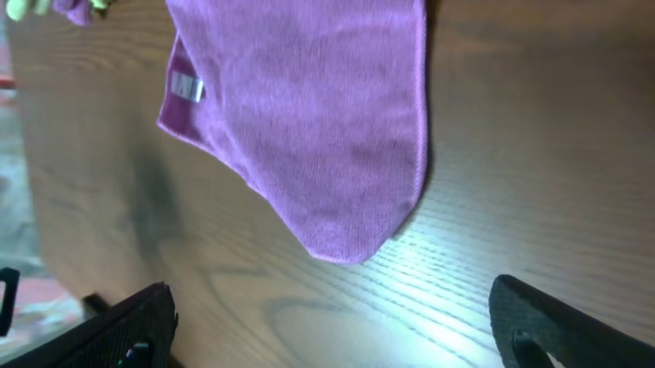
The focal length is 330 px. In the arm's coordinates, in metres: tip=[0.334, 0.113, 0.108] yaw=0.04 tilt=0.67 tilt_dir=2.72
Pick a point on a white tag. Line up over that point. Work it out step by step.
White tag: at (185, 85)
Spot straight below the gripper: (447, 218)
Offset right in the picture ≈ -0.231 m
Offset up in the picture ≈ 0.090 m
Picture right, in the arm's axes = (cos(yaw), sin(yaw)) = (cos(0.04), sin(0.04)) = (0.999, 0.040)
Picture up, in the arm's axes = (-sin(yaw), cos(yaw)) = (-0.040, 0.999)
Move = offset right * picture right + offset up * picture up = -0.231 * (0.999, 0.040) + 0.090 * (-0.040, 0.999) = (-0.234, 0.081) m
New position = tip + move = (0.334, 0.113) + (-0.234, 0.081) = (0.100, 0.194) m
Length of the move = sqrt((-0.234)^2 + 0.081^2) = 0.248 m
Lined up before moving (within 0.02 m)? 0.248 >= 0.02, so no
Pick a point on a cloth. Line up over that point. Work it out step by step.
Cloth: at (305, 116)
Spot straight below the gripper: (447, 218)
Offset right in the picture ≈ -0.092 m
Offset up in the picture ≈ 0.060 m
Picture right, in the arm's axes = (cos(yaw), sin(yaw)) = (cos(0.04), sin(0.04)) = (0.999, 0.040)
Picture up, in the arm's axes = (-sin(yaw), cos(yaw)) = (-0.040, 0.999)
Move = offset right * picture right + offset up * picture up = -0.092 * (0.999, 0.040) + 0.060 * (-0.040, 0.999) = (-0.094, 0.056) m
New position = tip + move = (0.334, 0.113) + (-0.094, 0.056) = (0.240, 0.169) m
Length of the move = sqrt((-0.094)^2 + 0.056^2) = 0.109 m
Lined up before moving (within 0.02 m)? 0.109 >= 0.02, so no
